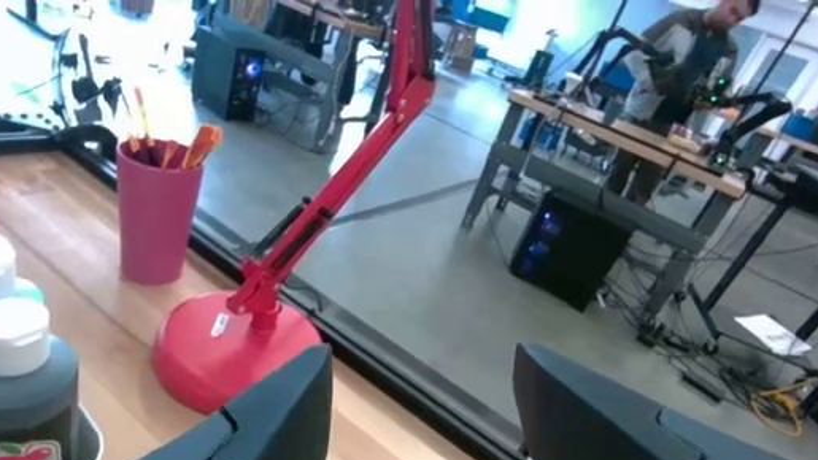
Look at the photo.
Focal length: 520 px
[INFO] remaining stroke from fingertips to the red cup near (158, 191) (centimetres): 36.9
[INFO] L/R of the red cup near (158, 191) w.r.t. gripper: left
[INFO] the white cap near (10, 322) range from camera (centimetres): 21.0
[INFO] sideways move to the white cap near (10, 322) (centimetres; use signs: + is right): -16.5
